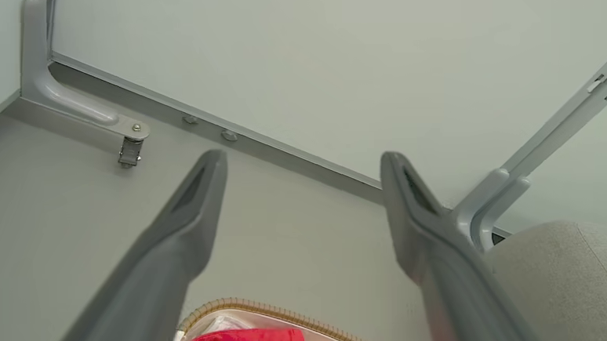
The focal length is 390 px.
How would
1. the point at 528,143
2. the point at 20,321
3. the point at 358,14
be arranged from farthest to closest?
1. the point at 528,143
2. the point at 358,14
3. the point at 20,321

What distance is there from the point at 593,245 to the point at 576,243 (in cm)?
2.1

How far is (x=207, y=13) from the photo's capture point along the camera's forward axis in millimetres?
641

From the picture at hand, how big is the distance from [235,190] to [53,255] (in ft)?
1.10

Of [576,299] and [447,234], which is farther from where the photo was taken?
[576,299]

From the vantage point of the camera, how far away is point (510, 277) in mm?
633

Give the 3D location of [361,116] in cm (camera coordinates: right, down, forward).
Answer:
(11.9, -11.2, 77.9)

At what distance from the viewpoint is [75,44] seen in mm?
678

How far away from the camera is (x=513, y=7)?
0.64 metres

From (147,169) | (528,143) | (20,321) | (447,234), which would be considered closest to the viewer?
(447,234)

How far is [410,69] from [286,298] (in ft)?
1.54

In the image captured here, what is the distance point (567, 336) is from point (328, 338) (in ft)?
1.05

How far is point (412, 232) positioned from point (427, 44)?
672mm

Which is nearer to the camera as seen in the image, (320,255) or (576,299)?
(576,299)

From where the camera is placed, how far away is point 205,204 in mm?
84

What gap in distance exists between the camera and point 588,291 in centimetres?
53.0

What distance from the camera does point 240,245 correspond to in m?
0.69

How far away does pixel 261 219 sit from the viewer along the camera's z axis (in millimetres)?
759

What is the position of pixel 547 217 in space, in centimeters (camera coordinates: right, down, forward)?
(61.0, 11.7, 97.1)

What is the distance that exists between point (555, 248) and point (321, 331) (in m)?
0.39

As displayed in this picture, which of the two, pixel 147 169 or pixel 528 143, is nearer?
pixel 147 169

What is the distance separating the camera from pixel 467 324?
6.5 centimetres

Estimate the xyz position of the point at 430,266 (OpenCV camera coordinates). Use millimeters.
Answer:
(25, 19, 77)
